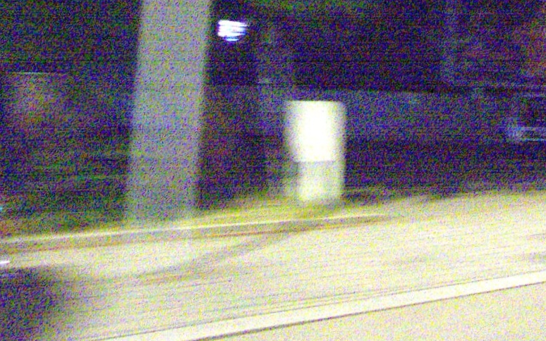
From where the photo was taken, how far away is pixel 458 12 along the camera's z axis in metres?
19.0

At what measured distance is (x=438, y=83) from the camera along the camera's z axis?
20159 millimetres

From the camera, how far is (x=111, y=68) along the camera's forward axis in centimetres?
739

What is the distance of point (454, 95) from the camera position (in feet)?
65.7

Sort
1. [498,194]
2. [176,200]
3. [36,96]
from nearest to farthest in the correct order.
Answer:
[176,200] < [498,194] < [36,96]

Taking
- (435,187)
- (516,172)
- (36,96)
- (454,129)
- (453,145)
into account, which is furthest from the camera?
(454,129)

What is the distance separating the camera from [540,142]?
1536 cm

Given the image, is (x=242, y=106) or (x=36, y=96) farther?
(x=242, y=106)

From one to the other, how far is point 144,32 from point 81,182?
5.00ft

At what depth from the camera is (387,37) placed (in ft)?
68.3

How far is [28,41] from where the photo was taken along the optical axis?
6.96 meters

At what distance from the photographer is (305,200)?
7819 mm

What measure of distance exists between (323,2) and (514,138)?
961cm

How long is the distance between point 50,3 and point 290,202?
3.14 m

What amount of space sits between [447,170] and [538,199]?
3.44 metres

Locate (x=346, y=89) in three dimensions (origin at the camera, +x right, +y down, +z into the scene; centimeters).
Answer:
(216, -228, 2041)

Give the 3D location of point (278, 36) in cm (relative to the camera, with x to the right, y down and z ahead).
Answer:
(20, -470, 2550)

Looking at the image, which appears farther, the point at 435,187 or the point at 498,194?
the point at 435,187

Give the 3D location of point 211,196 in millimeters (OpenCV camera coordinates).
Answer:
(-652, 261, 8133)

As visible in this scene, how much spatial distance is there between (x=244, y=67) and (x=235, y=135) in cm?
276

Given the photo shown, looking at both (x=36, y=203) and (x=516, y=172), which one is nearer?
(x=36, y=203)

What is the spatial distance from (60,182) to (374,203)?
11.0ft

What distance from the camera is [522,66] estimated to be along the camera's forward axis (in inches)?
744
